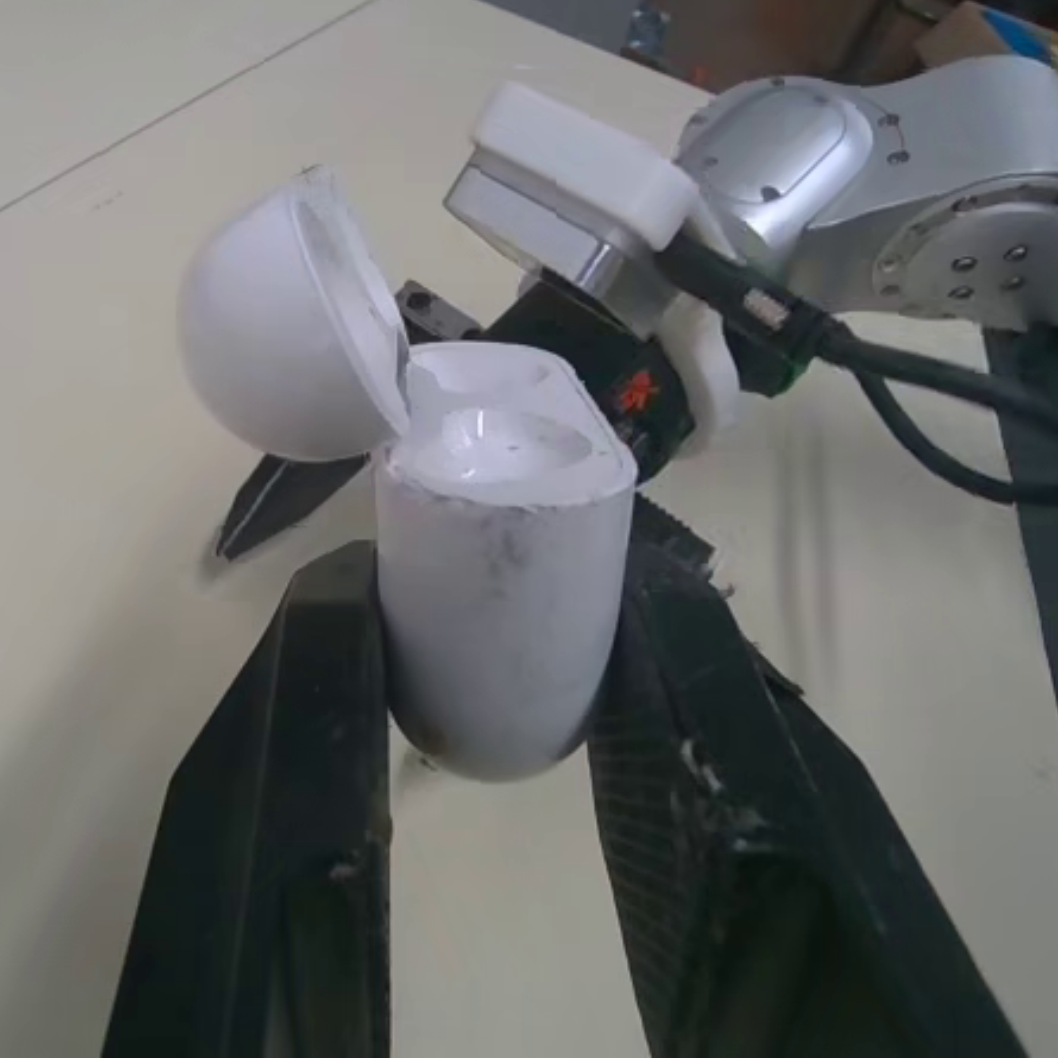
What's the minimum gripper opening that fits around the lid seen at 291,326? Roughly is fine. about 2cm
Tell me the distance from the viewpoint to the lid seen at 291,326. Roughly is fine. about 7cm
